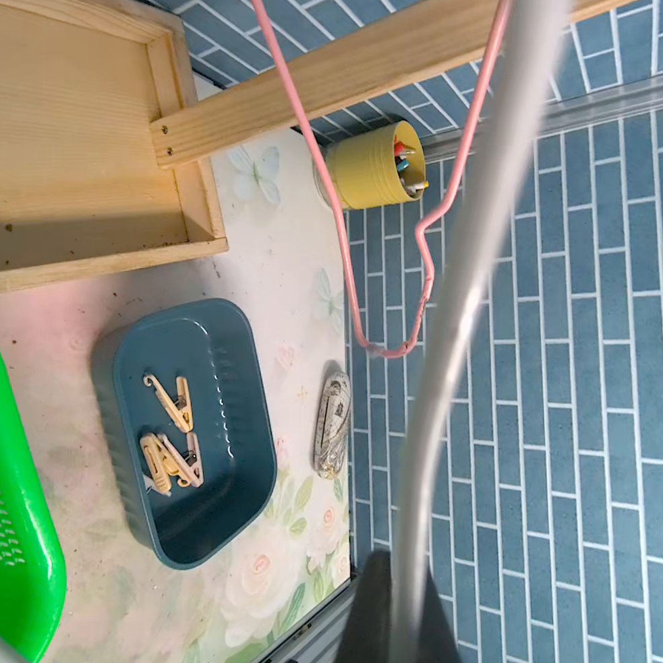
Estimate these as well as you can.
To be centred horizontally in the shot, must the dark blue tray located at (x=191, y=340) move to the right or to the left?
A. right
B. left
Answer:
A. right
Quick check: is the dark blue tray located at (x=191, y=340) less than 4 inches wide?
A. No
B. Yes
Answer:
A. No
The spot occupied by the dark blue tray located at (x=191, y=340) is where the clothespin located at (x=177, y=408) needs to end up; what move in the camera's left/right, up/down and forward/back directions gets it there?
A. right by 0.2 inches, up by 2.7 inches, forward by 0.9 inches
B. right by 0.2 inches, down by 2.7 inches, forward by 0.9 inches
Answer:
A. right by 0.2 inches, up by 2.7 inches, forward by 0.9 inches
